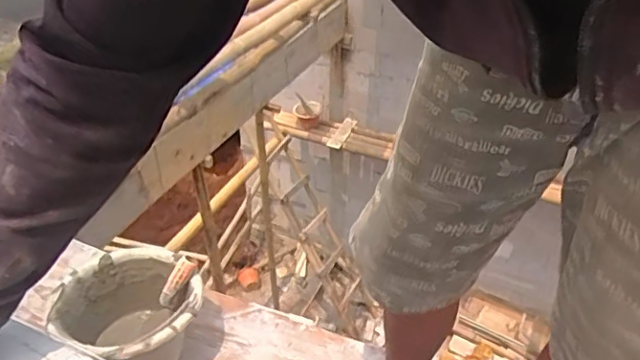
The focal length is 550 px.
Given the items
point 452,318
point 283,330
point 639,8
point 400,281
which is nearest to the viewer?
point 639,8

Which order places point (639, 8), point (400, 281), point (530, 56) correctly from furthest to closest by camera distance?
point (400, 281) > point (530, 56) > point (639, 8)

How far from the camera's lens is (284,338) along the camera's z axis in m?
1.095

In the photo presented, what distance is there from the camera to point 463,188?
556 mm

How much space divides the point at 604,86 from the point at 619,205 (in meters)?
0.288

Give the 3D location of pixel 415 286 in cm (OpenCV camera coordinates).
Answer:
(11.2, 12.4, 63.9)

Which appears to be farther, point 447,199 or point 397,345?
point 397,345

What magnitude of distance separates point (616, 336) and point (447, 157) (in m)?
0.227

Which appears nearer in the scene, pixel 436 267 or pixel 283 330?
pixel 436 267

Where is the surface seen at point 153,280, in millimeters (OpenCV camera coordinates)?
(-323, 195, 1081)

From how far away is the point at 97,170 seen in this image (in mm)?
365

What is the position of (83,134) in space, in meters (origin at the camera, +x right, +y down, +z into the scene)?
(-0.147, -0.028, 0.348)

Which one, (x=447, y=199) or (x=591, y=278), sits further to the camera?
(x=447, y=199)

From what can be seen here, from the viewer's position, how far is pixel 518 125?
511mm

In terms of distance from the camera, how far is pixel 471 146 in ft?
1.746

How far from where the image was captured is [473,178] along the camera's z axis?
0.549 m

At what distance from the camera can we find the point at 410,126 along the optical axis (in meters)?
0.579

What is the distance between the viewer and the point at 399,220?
61.5 cm

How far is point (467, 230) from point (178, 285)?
23.86 inches

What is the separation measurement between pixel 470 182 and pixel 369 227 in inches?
6.59

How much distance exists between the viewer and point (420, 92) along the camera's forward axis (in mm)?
558

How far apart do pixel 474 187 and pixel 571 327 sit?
0.178 meters

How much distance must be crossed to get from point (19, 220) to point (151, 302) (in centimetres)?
75.1
